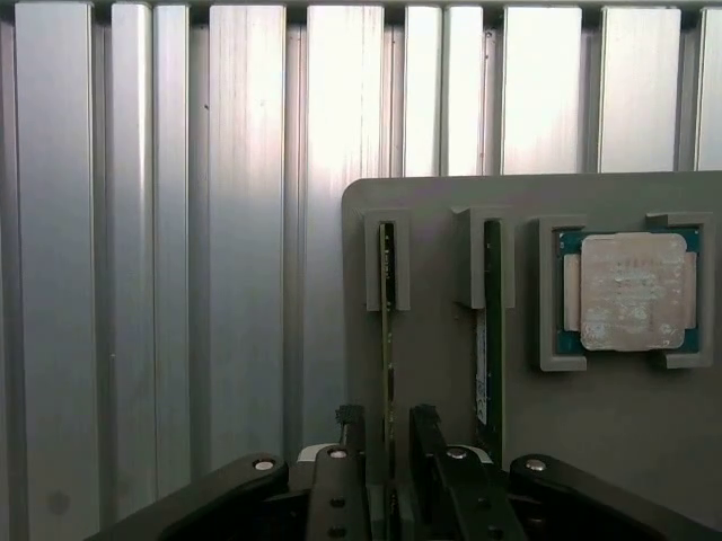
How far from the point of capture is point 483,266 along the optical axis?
15.4 centimetres

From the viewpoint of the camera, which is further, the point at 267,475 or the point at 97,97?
the point at 97,97

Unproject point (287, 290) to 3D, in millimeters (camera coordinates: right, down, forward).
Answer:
(-30, 6, 182)

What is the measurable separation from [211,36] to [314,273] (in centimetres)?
10.5

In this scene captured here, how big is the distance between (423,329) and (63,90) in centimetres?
17.5

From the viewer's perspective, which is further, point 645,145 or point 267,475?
point 645,145

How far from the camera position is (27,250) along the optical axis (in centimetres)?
18.2

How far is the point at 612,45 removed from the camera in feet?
0.576

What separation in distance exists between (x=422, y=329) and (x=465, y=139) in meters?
0.078

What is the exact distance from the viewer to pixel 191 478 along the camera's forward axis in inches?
7.30

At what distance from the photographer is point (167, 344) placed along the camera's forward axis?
0.184 metres

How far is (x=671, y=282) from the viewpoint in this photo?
0.159m

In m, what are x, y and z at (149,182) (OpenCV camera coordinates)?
(-0.087, -0.039, 0.182)

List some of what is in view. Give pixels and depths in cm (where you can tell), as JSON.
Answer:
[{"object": "grey holder", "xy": [429, 339], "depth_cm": 17.3}, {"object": "processor chip", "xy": [632, 291], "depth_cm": 15.9}, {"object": "ram", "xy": [386, 339]}]

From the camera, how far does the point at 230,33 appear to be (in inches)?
7.02

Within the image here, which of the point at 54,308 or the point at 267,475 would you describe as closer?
the point at 267,475

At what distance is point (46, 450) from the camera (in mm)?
186

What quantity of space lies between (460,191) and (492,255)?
0.034 meters
